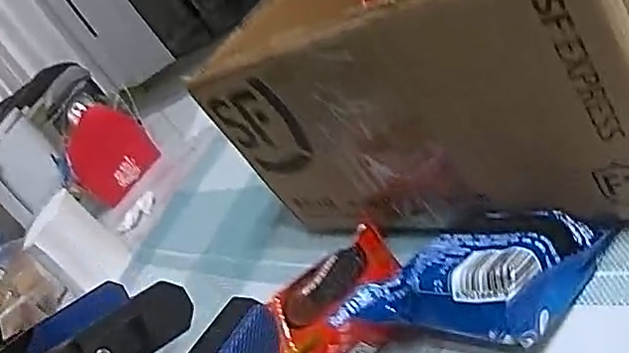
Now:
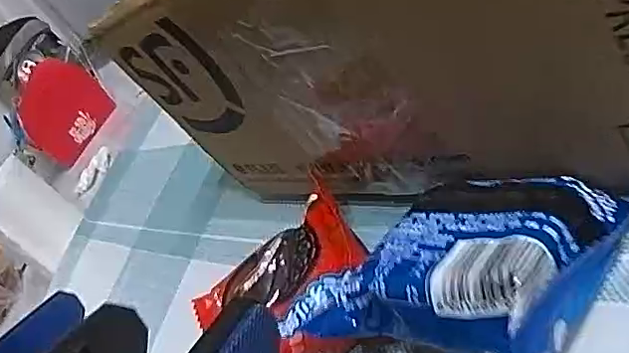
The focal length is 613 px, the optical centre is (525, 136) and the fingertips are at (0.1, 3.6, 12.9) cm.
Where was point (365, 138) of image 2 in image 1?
[407, 180]
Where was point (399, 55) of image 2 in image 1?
[437, 118]
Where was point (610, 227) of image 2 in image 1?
[587, 248]
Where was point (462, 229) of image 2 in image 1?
[476, 244]
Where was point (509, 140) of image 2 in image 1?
[515, 182]
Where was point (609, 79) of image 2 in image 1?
[583, 137]
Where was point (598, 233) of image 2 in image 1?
[576, 250]
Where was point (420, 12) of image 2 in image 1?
[452, 87]
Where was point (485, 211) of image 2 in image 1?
[494, 233]
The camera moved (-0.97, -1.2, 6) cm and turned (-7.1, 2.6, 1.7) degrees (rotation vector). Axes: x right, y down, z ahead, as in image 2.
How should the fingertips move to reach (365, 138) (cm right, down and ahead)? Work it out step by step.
Same point in image 1: (407, 180)
Lens distortion: small
Corrected for the turn = (407, 180) rotated by (7.1, -2.6, -1.7) degrees = (378, 108)
Parallax in y = 108 - 138 = -30 px
Pixels from centre = 108 - 136 = -28 px
Depth = (focal length * move down - pixels from centre * move ahead) / parallax = (613 * (-1.2) - (-28) * 6) / (-30) = (-735.6 - (-168)) / (-30) = -567.6 / (-30) = 18.9 cm
Right of the camera = (x - centre x) * depth / focal length = (365 - 525) * 18.9 / 613 = -4.9 cm
Down from the camera = (y - centre y) * depth / focal length = (138 - 136) * 18.9 / 613 = 0.1 cm
From the fingertips = (right, down, depth) - fingertips = (-4.9, 0.1, 18.9) - (0.1, 3.6, 12.9) = (-5.0, -3.5, 6.0) cm
Between the fingers? no
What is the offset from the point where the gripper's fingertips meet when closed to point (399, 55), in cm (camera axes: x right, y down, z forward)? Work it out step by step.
Same point in image 1: (437, 118)
Lens distortion: too large to triangulate
Estimated depth ~ 15.0 cm
Right of the camera = (x - centre x) * depth / focal length = (399 - 525) * 15.0 / 613 = -3.1 cm
Down from the camera = (y - centre y) * depth / focal length = (55 - 136) * 15.0 / 613 = -2.0 cm
From the fingertips = (right, down, depth) - fingertips = (-3.1, -2.0, 15.0) - (0.1, 3.6, 12.9) = (-3.2, -5.6, 2.1) cm
Between the fingers? no
